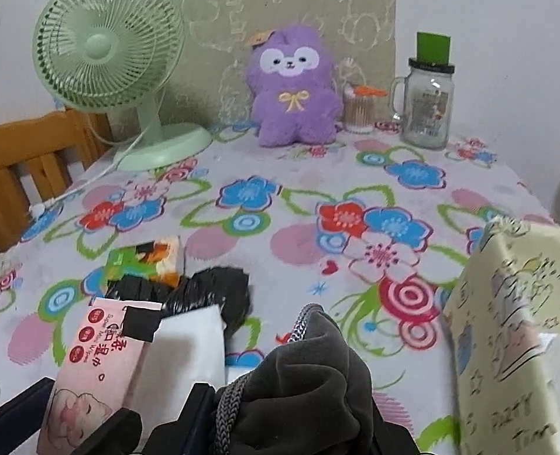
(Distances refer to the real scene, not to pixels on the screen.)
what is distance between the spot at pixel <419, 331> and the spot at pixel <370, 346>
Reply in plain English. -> Straight line: 0.042m.
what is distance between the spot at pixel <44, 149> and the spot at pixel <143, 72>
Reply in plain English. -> Straight line: 0.407m.
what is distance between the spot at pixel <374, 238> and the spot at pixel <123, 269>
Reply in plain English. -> Straight line: 0.231m.
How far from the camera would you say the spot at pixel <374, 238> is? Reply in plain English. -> 0.338m.
